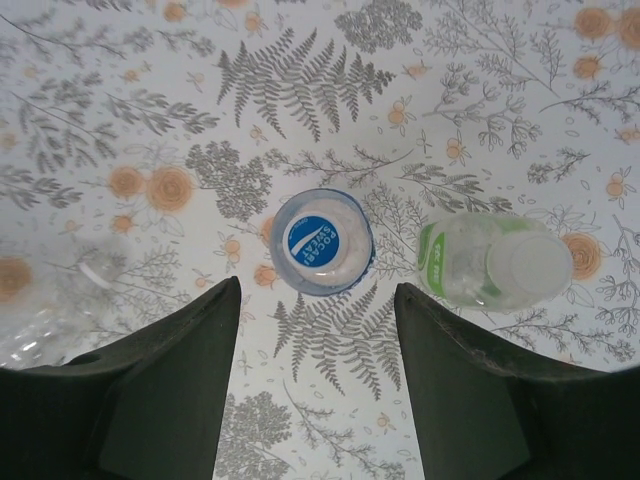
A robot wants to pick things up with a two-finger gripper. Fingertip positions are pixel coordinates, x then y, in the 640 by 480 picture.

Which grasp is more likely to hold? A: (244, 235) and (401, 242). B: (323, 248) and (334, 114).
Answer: A

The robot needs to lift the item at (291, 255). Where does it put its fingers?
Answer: [[300, 297], [340, 178]]

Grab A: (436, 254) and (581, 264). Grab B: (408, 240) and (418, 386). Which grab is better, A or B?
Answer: A

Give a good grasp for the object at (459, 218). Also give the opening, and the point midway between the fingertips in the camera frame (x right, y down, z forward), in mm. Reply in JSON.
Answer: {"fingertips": [[497, 189], [497, 336]], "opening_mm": 78, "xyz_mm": [93, 13, 208]}

